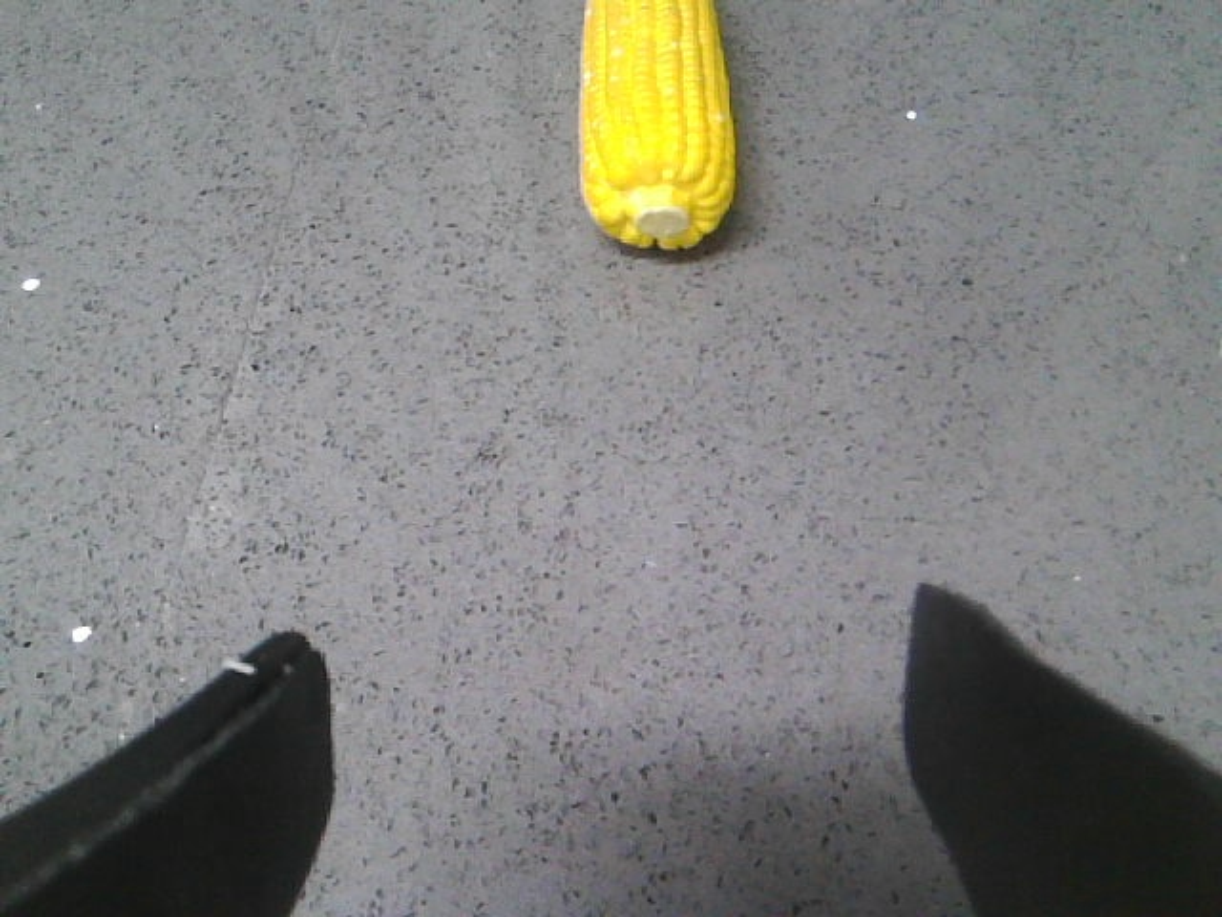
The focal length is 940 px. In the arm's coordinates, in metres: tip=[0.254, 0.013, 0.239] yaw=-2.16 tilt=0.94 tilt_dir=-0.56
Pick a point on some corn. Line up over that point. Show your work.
Corn: pixel (657, 119)
Where the gripper would land: (654, 870)
Gap right in the image ≈ 0.010 m
Gap up in the image ≈ 0.208 m
Image right, in the arm's axes = (cos(yaw), sin(yaw)) = (cos(-2.16), sin(-2.16)) = (-0.556, -0.831)
Image up, in the arm's axes = (-sin(yaw), cos(yaw)) = (0.831, -0.556)
Move = gap right × image right + gap up × image up = 0.010 × (-0.556, -0.831) + 0.208 × (0.831, -0.556) = (0.167, -0.124) m
Goal = tip + move = (0.254, 0.013) + (0.167, -0.124) = (0.421, -0.111) m
Length of the move = √(0.167² + (-0.124)²) = 0.208 m
Lined up before moving (within 0.02 m)? 0.208 ≥ 0.02, so no
